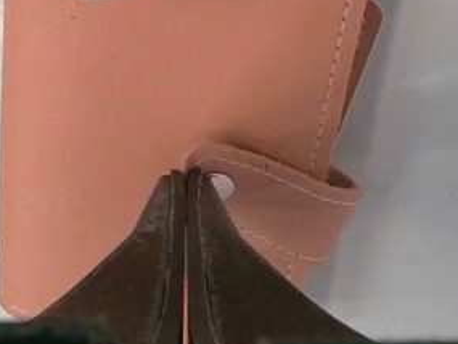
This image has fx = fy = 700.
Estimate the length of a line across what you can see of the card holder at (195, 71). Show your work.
Physical size: about 7.6 cm
Opposite edges: (0, 121), (337, 132)
Size in the image = sqrt((337 - 0)^2 + (132 - 121)^2) = 337 px
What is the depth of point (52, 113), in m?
0.154
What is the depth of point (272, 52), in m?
0.138
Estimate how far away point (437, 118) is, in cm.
15.5
